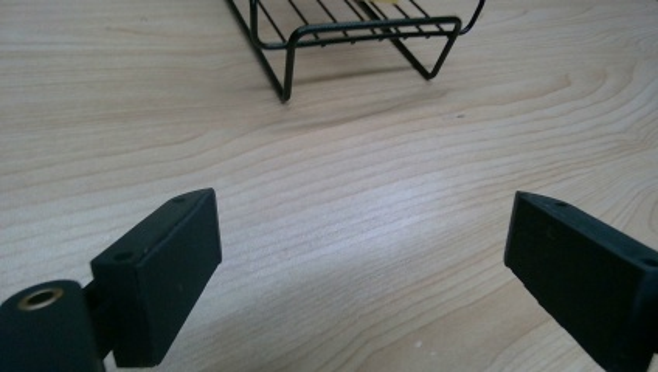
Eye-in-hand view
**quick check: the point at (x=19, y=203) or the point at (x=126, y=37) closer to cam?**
the point at (x=19, y=203)

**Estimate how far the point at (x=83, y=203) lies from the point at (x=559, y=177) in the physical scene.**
approximately 24.5 centimeters

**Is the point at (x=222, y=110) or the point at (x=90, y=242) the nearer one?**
the point at (x=90, y=242)

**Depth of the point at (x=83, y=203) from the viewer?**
approximately 13.2 centimeters

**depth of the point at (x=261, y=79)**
approximately 19.6 centimeters

